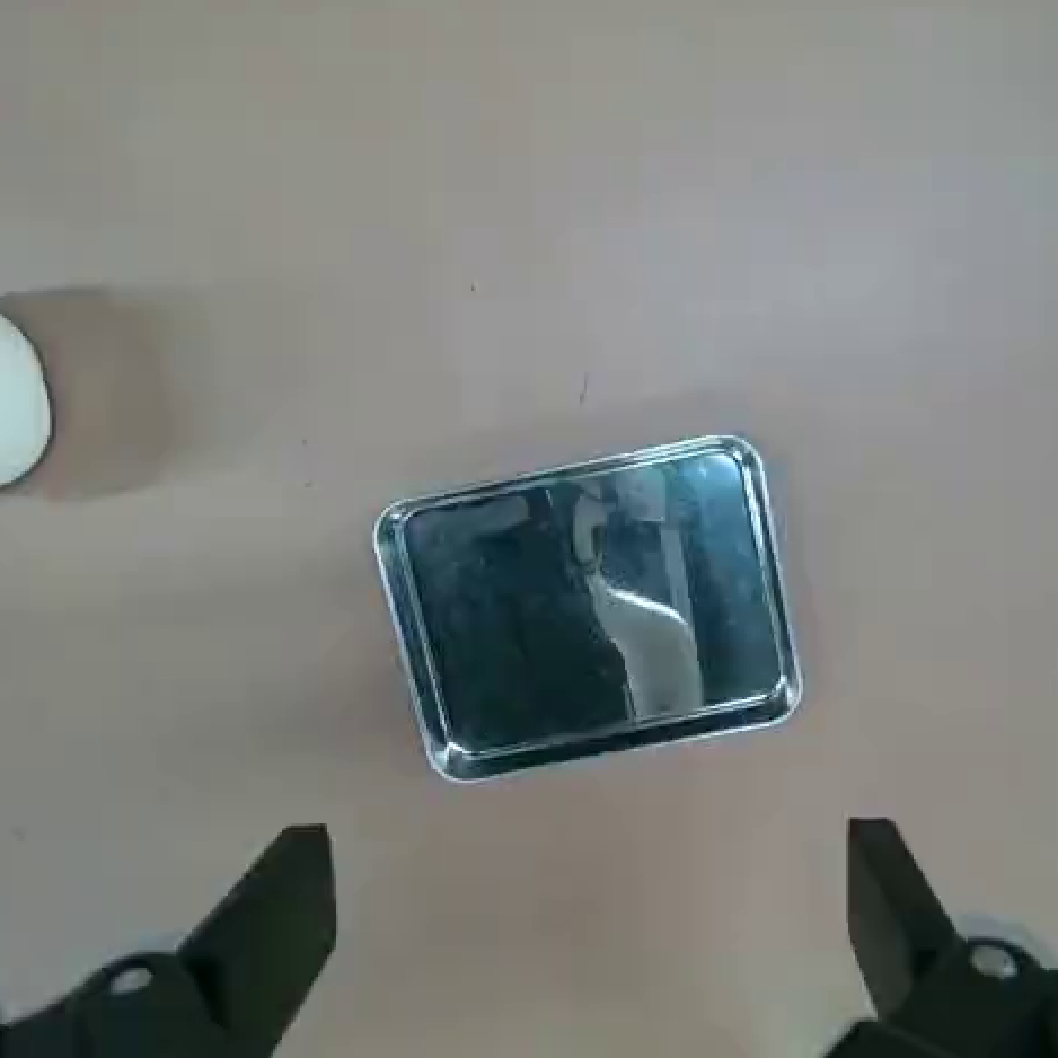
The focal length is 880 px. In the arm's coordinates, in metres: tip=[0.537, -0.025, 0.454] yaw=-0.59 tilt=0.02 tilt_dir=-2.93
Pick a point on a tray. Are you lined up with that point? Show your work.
Tray: at (587, 610)
Where the gripper would land: (643, 518)
Offset right in the image ≈ -0.038 m
Offset up in the image ≈ -0.064 m
Image right, in the arm's axes = (cos(yaw), sin(yaw)) = (cos(-0.59), sin(-0.59)) = (0.831, -0.556)
Image up, in the arm's axes = (-sin(yaw), cos(yaw)) = (0.556, 0.831)
Move = offset right * image right + offset up * image up = -0.038 * (0.831, -0.556) + (-0.064) * (0.556, 0.831) = (-0.067, -0.032) m
New position = tip + move = (0.537, -0.025) + (-0.067, -0.032) = (0.470, -0.057) m
Distance to move = sqrt((-0.067)^2 + (-0.032)^2) = 0.074 m
Lined up (within 0.02 m)? 0.074 >= 0.02, so no
